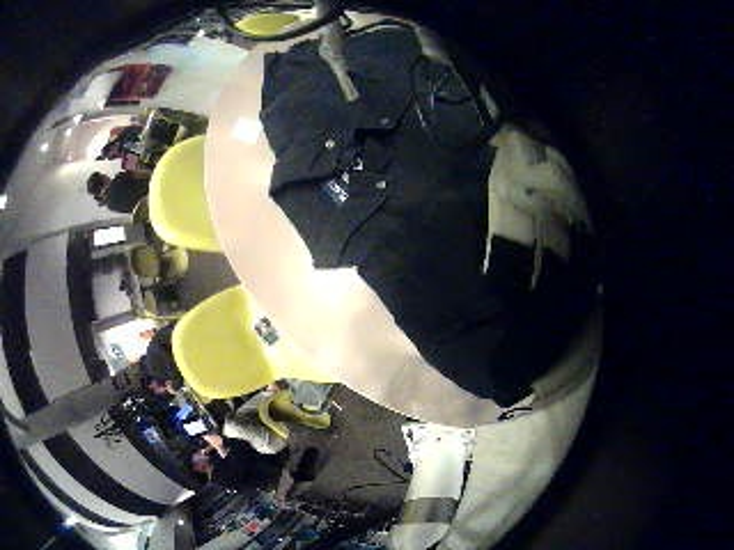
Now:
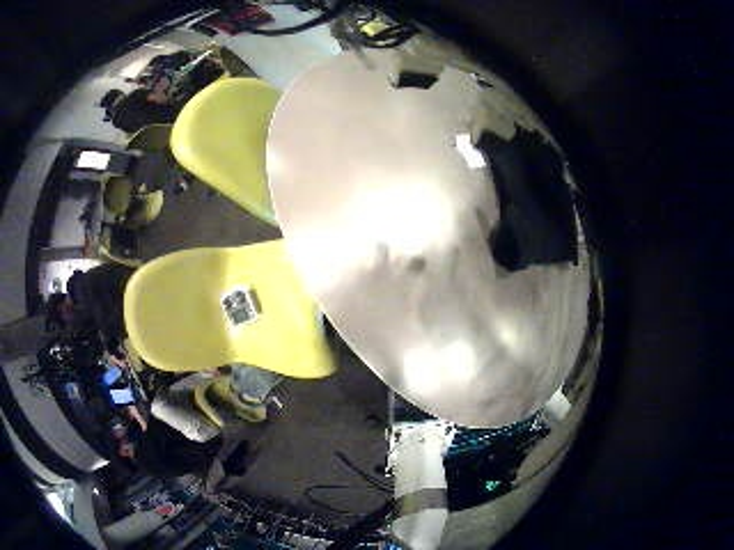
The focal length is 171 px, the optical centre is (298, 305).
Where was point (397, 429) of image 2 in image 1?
[408, 430]
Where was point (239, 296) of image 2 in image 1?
[265, 322]
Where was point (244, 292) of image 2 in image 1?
[267, 317]
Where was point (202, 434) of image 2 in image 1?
[271, 447]
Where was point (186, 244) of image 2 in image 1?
[220, 283]
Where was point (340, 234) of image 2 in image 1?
[273, 269]
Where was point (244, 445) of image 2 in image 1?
[311, 452]
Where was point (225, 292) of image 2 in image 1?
[254, 321]
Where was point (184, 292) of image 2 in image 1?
[219, 331]
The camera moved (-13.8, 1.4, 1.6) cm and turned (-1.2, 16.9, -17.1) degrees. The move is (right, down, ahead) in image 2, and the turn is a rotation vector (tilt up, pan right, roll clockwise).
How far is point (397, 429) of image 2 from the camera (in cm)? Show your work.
Match in image 1: (408, 430)
Lens distortion: too large to triangulate
Estimated depth ≈ 24.7 cm
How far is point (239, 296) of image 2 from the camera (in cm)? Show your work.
Match in image 1: (265, 322)
Lens distortion: small
Without the rotation = (265, 322) rotated by (1.2, -16.9, 17.1) degrees = (205, 300)
Shift in x = 205 - 239 = -34 px
Pixels from centre = 205 - 298 = -93 px
Depth = (focal length × move right - pixels from centre × move ahead) / shift = (171 × (-13.8) - (-93) × 1.6) / (-34) = (-2359.8 - (-148.8)) / (-34) = -2211 / (-34) = 65.0 cm
